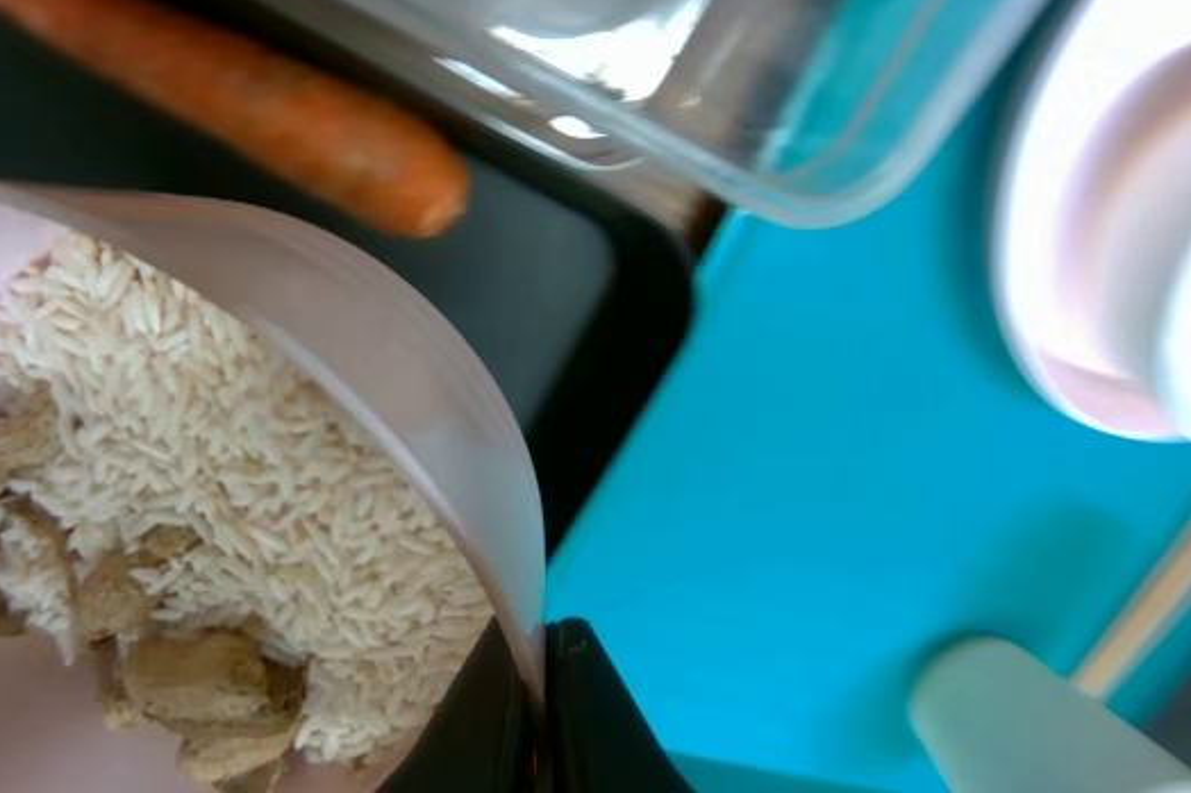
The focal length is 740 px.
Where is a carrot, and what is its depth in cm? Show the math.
Position in the image: (307, 126)
Endpoints: (185, 121), (231, 35)
Size in the image = √((231 − 185)² + (121 − 35)²) = 98 px
Real size ≈ 2.2 cm
Depth = focal length × real size ÷ size in the image = 740 × 2.2 ÷ 98 = 16.6 cm
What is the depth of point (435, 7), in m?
0.177
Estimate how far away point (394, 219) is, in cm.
17.3
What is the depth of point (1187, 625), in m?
0.323
